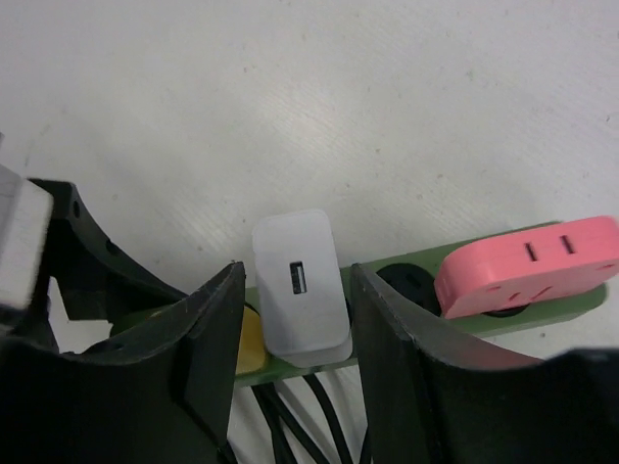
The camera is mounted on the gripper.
**Question:** pos of the long matte green power strip relative to cam, x right, y down, z forward, in centimeters
**Answer:** (11.5, 3.7, 17.5)

**Question:** What are the components, in centimeters, of the vector that starts at the fingertips and ends at the pink plug? Use camera axes x right, y down, z forward.
**Answer:** (8.5, -0.7, -2.1)

**Question:** camera frame (x right, y down, z forward): where is the white adapter relative to the fingertip point, in centimeters?
**Answer:** (0.3, 1.6, 0.2)

